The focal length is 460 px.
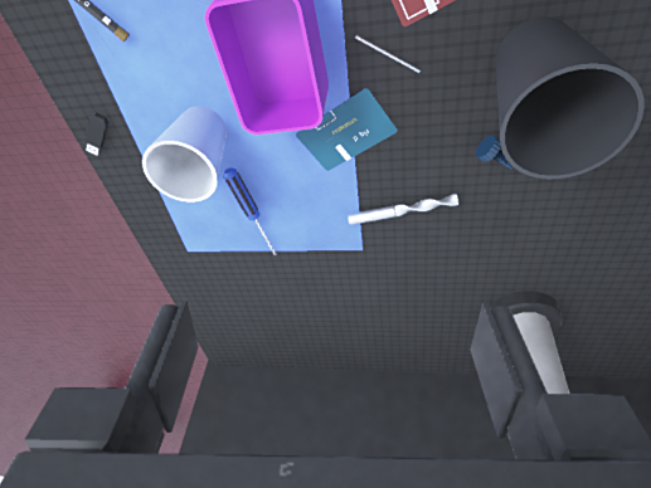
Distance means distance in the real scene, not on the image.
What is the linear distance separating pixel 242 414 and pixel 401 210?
454 millimetres

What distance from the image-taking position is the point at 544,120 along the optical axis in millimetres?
370

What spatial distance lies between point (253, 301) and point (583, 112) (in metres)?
0.47

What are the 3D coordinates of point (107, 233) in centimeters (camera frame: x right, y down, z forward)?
(-89.3, -4.3, 186.9)

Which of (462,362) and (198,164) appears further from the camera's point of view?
(462,362)

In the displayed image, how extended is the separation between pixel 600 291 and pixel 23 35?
680 mm

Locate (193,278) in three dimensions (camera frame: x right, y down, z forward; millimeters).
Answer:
(-186, 49, 642)

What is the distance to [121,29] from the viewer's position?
393 millimetres

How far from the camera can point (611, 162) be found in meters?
0.45

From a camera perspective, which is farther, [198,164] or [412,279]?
[412,279]

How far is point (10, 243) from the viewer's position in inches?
78.03

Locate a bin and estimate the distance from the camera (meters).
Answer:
[271, 50], 0.396 meters

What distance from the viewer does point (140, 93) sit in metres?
0.44

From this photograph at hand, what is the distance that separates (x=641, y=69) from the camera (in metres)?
0.38

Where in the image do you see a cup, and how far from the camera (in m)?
(564, 105), 0.368 m

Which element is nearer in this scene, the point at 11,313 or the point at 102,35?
the point at 102,35

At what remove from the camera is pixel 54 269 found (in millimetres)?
2086

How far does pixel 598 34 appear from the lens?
36.6cm

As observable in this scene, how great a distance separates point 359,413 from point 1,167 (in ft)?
5.44
